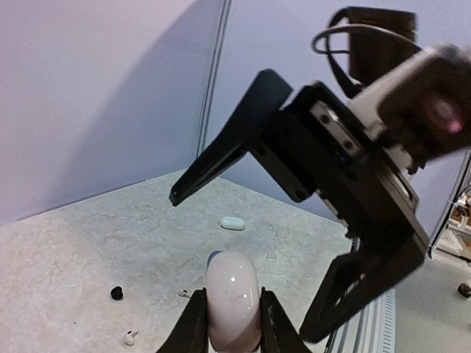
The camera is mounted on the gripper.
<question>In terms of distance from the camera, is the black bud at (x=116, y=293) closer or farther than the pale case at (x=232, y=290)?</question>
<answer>Farther</answer>
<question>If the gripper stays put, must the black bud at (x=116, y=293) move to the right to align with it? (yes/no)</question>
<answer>Yes</answer>
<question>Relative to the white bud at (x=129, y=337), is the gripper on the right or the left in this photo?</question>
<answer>Right</answer>
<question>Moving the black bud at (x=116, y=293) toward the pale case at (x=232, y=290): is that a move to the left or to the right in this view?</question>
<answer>Right</answer>
